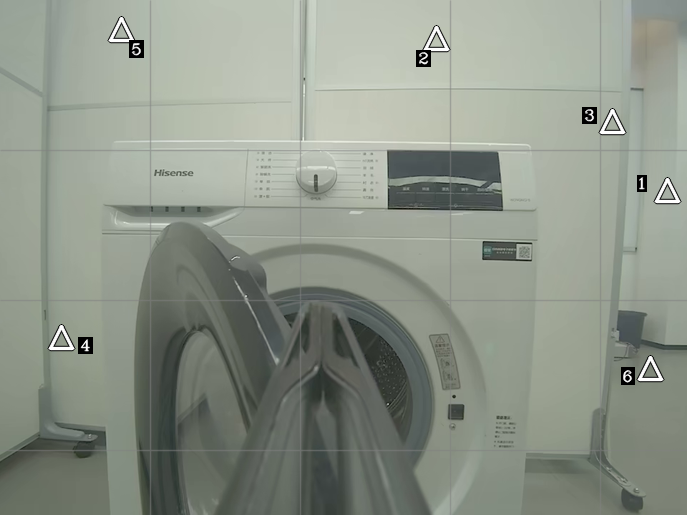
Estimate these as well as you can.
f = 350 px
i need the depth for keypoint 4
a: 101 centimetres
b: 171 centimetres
a
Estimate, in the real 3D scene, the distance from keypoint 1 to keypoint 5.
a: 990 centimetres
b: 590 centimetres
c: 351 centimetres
c
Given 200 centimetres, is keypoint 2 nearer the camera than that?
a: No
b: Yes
b
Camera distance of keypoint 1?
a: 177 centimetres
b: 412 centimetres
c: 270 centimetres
c
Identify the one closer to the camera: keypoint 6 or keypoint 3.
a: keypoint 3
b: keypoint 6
a
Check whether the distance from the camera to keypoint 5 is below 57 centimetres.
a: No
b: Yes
a
